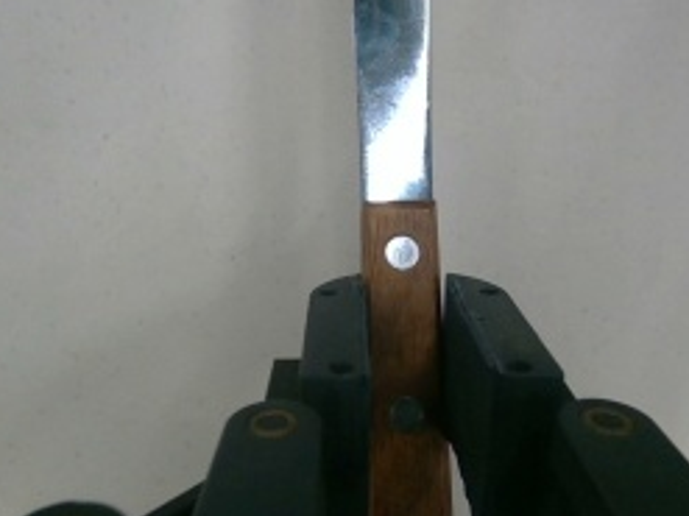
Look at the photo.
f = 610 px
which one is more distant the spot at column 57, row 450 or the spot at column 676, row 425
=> The spot at column 676, row 425
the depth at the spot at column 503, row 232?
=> 15.3 cm
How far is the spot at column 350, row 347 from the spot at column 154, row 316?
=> 6.3 cm
